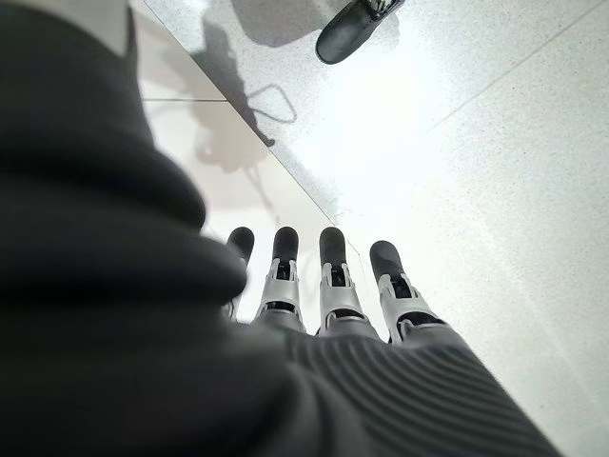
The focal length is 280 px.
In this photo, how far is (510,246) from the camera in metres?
0.668

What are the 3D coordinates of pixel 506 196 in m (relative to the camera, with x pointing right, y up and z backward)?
(0.504, 0.078, -0.627)

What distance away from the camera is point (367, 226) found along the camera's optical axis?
687 millimetres

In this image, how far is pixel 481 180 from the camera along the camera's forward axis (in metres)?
0.619

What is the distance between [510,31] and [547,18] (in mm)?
61

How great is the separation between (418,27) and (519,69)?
0.678 ft

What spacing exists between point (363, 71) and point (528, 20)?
28.4 cm

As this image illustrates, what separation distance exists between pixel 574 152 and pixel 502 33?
0.296 metres

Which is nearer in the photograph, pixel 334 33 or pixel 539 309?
pixel 334 33

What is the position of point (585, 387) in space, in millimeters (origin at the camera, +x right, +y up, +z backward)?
(885, -453, -783)

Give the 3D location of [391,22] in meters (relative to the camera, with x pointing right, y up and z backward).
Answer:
(0.204, 0.383, -0.515)

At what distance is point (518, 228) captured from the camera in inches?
25.64

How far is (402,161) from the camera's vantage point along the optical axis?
619 millimetres

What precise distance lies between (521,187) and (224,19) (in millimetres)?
716

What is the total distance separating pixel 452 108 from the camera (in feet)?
1.859

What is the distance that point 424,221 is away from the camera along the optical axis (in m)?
0.666

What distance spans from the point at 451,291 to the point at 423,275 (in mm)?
86

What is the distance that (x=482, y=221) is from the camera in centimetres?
65.3

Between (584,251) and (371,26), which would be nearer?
(371,26)

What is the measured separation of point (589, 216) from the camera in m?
0.622
